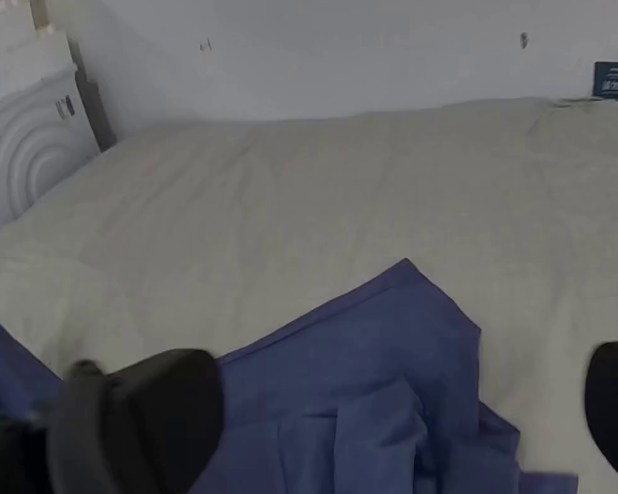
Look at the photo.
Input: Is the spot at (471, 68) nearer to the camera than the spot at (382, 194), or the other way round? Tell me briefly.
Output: The spot at (382, 194), it seems.
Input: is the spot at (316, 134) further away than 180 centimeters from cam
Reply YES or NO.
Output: NO.
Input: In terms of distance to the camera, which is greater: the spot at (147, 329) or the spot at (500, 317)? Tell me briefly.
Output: The spot at (147, 329) is farther.
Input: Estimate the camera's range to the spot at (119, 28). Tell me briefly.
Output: I'd estimate 109.2 centimeters.
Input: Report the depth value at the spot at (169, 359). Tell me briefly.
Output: Depth: 8.7 centimeters.
